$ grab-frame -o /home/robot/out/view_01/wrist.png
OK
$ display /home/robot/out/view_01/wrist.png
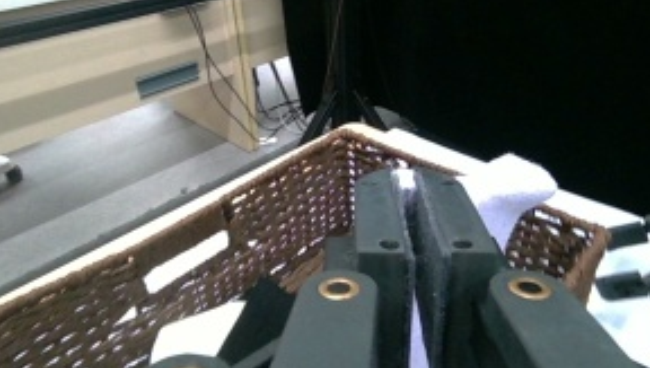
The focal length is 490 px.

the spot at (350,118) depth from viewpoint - 1.8 meters.
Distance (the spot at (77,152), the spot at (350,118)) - 1.1 meters.
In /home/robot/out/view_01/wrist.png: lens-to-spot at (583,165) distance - 1.2 meters.
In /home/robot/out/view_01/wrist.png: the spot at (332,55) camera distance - 1.7 meters.
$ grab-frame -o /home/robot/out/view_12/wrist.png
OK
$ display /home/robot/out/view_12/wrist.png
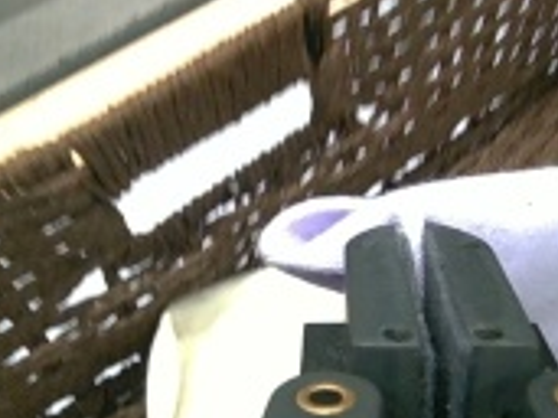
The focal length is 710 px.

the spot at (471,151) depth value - 0.3 meters.
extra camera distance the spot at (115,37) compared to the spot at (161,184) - 1.2 meters.
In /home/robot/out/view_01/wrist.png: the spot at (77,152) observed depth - 2.0 meters.
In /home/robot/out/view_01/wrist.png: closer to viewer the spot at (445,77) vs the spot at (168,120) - The spot at (445,77).
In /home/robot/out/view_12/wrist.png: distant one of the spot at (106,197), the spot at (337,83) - The spot at (337,83).
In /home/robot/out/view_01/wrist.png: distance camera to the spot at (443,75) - 1.4 meters.
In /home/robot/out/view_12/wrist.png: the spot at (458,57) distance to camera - 0.3 meters.
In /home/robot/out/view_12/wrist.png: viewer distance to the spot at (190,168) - 0.2 meters.
